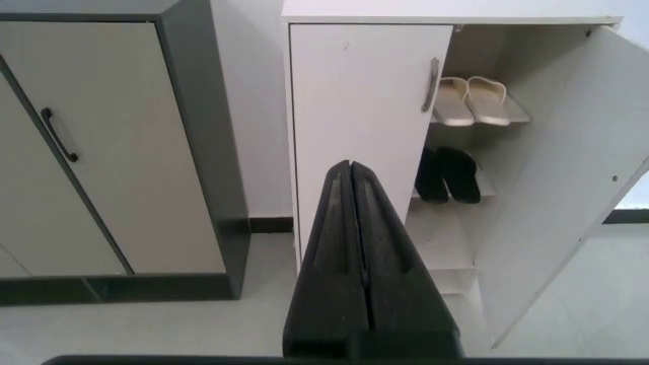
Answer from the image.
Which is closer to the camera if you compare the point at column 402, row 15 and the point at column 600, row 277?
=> the point at column 402, row 15
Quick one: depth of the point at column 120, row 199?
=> 0.632 meters
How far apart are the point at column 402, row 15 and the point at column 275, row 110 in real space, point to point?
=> 0.418 meters
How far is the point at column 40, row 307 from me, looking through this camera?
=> 0.878 meters
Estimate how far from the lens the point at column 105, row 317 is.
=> 0.861 meters
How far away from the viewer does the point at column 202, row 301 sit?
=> 0.890 meters
